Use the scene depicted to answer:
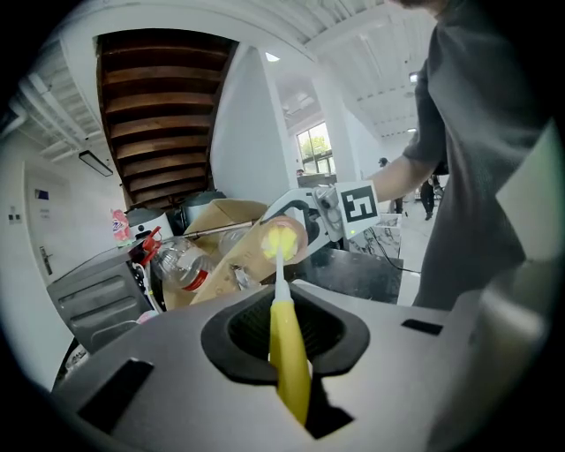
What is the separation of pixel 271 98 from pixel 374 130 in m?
4.950

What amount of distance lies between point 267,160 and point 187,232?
2.657 feet

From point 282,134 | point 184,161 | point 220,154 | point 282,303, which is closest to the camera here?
point 282,303

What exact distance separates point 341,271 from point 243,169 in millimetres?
1334

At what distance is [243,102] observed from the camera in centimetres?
103.9

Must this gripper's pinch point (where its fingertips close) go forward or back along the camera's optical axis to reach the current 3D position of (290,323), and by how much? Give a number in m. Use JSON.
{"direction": "back", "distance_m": 0.037}

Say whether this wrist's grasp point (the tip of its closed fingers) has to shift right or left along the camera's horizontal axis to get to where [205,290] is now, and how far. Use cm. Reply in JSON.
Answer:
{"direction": "left", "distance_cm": 27.6}

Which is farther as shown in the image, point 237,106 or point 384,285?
point 237,106

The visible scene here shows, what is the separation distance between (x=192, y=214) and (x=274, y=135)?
1.077 meters

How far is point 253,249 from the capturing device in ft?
1.651

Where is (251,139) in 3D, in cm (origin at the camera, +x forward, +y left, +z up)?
(112.2, 28.2, 76.7)

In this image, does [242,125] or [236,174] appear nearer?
[242,125]

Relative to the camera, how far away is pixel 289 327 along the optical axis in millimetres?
71

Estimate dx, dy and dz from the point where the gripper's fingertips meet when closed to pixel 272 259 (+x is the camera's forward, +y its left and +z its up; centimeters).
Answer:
(6.1, 2.0, 0.2)

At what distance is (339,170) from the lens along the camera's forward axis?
143.5 centimetres

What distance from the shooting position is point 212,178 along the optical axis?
2.203m

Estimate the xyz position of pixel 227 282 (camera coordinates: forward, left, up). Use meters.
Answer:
(0.454, 0.202, -0.233)

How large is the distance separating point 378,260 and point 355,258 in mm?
104

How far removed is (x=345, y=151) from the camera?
1.306 m

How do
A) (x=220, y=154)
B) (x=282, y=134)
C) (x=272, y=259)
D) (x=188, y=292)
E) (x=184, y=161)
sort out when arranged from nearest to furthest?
(x=272, y=259), (x=188, y=292), (x=282, y=134), (x=184, y=161), (x=220, y=154)

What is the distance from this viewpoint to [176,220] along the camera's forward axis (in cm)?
166.3

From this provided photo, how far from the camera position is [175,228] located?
1.645m

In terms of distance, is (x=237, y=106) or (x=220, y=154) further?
(x=220, y=154)

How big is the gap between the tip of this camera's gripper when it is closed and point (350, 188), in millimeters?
165

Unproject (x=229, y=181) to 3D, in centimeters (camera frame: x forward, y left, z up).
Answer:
(172.3, 71.7, 55.1)

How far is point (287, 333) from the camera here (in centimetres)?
6.7

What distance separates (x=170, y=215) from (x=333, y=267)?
220.6 cm
